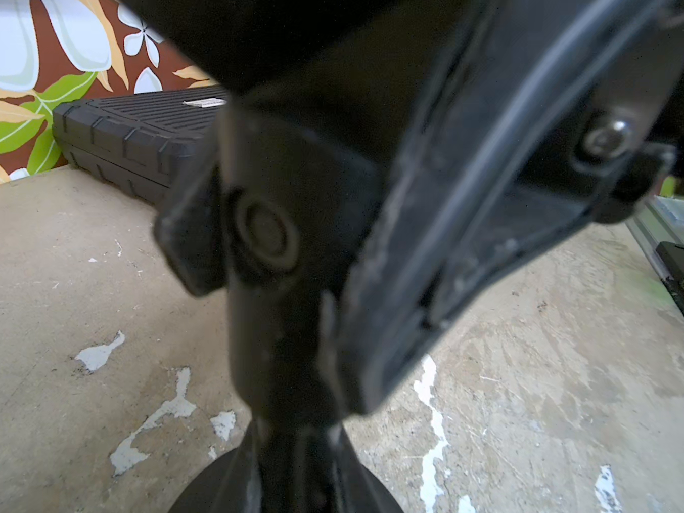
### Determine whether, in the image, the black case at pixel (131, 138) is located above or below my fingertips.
The black case at pixel (131, 138) appears above the fingertips in the image.

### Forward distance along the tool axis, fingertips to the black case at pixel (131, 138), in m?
The black case at pixel (131, 138) is 0.310 m ahead.

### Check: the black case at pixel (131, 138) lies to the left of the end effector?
Yep

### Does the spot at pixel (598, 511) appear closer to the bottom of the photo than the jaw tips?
Yep.

